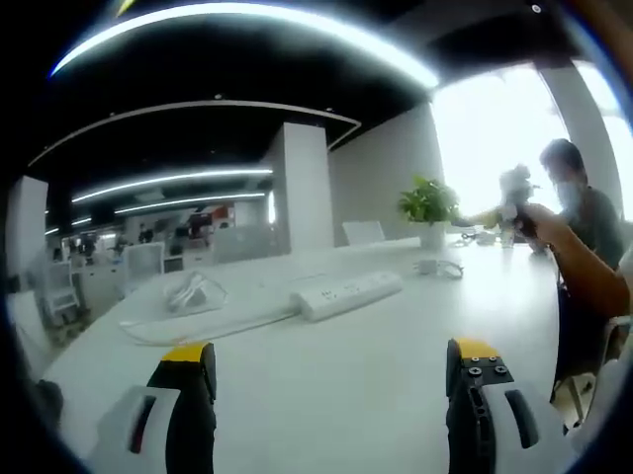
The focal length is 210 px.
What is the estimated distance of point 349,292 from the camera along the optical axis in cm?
33.3

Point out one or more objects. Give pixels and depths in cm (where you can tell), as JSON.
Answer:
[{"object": "coiled cord", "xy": [437, 267]}, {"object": "potted plant", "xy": [427, 205], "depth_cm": 83.8}, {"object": "white desk", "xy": [376, 395], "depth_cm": 13.4}, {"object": "long white power strip", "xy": [346, 294], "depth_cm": 32.8}, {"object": "person", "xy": [579, 202]}]

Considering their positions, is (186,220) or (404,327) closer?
(404,327)

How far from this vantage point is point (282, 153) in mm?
2673

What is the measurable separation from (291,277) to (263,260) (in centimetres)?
47.1

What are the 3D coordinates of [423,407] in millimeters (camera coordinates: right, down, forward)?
(73, 119, 108)

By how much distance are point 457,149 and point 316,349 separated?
8.111ft

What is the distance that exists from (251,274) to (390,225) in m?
2.464

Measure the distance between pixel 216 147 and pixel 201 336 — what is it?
12.147 feet

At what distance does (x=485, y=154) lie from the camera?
153.5cm

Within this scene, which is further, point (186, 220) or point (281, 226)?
point (186, 220)

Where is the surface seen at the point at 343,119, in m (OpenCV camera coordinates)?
(0.268, -1.879, 2.665)

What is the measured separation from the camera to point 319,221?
2.937 metres

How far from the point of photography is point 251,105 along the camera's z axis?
2060 mm

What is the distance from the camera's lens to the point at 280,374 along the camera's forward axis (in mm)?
171

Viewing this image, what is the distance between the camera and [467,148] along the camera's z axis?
1690 millimetres

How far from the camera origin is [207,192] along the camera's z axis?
12.517 ft

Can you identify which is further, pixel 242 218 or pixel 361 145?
pixel 242 218
